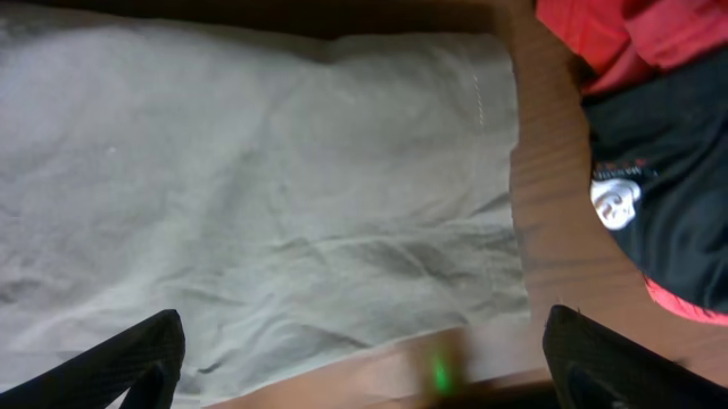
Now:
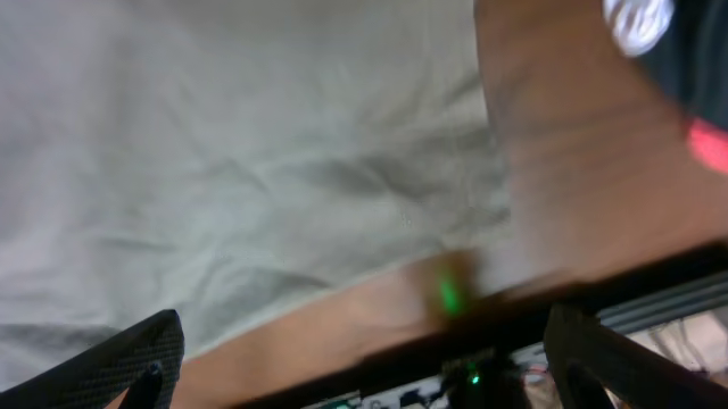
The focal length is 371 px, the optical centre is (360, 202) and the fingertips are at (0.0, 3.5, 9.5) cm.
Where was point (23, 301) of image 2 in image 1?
[99, 331]
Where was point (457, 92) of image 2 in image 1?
[490, 204]
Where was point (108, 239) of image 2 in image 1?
[189, 293]
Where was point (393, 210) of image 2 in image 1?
[427, 288]
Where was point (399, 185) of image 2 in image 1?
[435, 269]
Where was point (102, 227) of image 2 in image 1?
[187, 284]
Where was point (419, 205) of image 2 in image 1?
[449, 286]
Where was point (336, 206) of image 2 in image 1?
[380, 280]
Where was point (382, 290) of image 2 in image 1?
[389, 366]
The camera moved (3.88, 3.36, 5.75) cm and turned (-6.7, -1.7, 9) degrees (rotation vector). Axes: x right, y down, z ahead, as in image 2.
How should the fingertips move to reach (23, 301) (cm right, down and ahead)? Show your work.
Same point in image 1: (99, 331)
Lens distortion: small
Corrected for the turn = (99, 331) rotated by (6.7, 1.7, -9) degrees = (143, 318)
Shift in x = 143 - 23 = 120 px
Pixels from centre = 143 - 360 = -217 px
Depth = (focal length * move right - pixels from centre * move ahead) / shift = (371 * 3.88 - (-217) * 5.75) / 120 = (1439.48 - (-1247.75)) / 120 = 2687.23 / 120 = 22.4 cm
Right of the camera ~ -20.7 cm
Down from the camera ~ 6.1 cm
Offset = (right, down, depth) - fingertips = (-20.7, 6.1, 22.4) - (0.0, 3.5, 9.5) = (-20.7, 2.6, 12.9) cm
Between the fingers? no
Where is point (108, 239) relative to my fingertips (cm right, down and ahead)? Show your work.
Same point in image 1: (189, 293)
Lens distortion: small
Corrected for the turn = (189, 293) rotated by (6.7, 1.7, -9) degrees = (219, 271)
Shift in x = 219 - 108 = 111 px
Pixels from centre = 219 - 360 = -141 px
Depth = (focal length * move right - pixels from centre * move ahead) / shift = (371 * 3.88 - (-141) * 5.75) / 111 = (1439.48 - (-810.75)) / 111 = 2250.23 / 111 = 20.3 cm
Right of the camera ~ -14.0 cm
Down from the camera ~ 2.0 cm
Offset = (right, down, depth) - fingertips = (-14.0, 2.0, 20.3) - (0.0, 3.5, 9.5) = (-14.0, -1.5, 10.8) cm
Between the fingers? no
